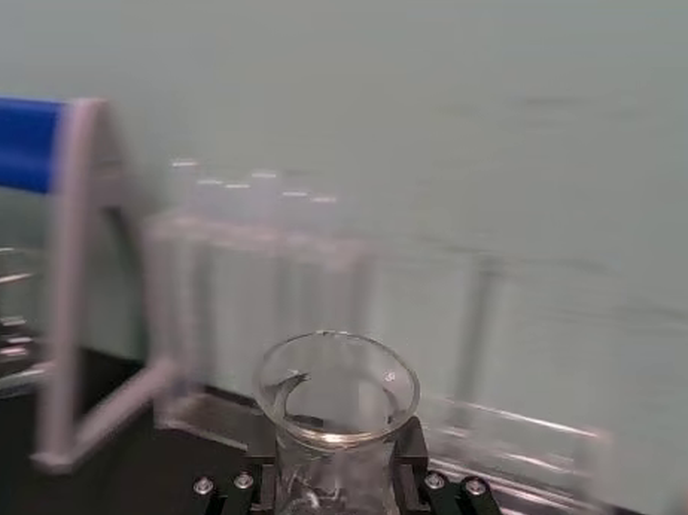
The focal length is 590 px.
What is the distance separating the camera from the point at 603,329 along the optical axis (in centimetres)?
40.4

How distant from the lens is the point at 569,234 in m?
0.392

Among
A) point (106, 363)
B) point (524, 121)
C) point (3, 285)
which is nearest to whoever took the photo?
point (524, 121)

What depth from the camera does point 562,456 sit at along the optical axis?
429 millimetres

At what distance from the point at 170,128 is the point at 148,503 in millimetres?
294

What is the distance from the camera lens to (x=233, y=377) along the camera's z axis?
0.538m

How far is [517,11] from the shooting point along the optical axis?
1.184ft

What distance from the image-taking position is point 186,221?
436 mm

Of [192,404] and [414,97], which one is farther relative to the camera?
[192,404]

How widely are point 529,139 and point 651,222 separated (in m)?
0.090

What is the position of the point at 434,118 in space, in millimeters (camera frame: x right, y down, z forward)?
(60, -94, 400)

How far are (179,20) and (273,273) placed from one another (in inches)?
8.39

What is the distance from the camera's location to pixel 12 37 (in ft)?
1.694

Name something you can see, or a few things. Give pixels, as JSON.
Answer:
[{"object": "flask", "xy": [337, 389]}]

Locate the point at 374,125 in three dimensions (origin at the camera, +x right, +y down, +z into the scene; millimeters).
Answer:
(21, -94, 417)

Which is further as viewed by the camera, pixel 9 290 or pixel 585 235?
pixel 9 290

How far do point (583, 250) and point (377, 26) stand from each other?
20.2 centimetres

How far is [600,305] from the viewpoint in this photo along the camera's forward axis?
40.0 centimetres
